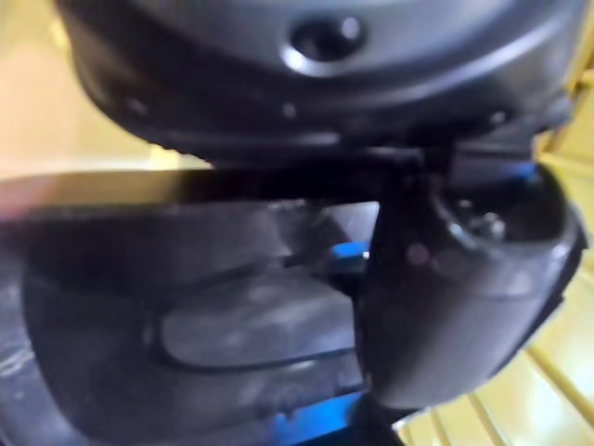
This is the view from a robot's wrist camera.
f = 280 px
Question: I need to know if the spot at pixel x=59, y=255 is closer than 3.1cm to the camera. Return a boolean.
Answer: False

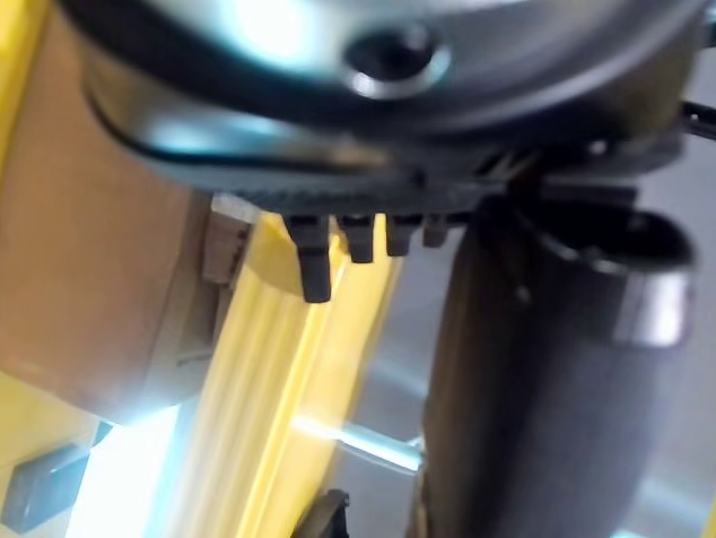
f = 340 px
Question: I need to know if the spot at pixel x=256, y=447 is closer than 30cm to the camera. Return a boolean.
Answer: True

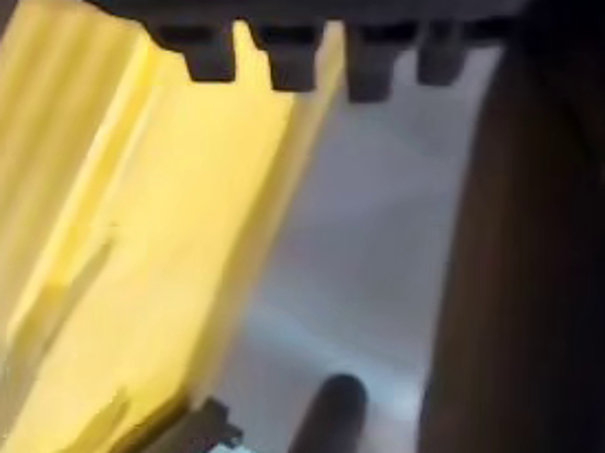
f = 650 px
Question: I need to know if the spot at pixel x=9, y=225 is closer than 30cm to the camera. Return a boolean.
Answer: True

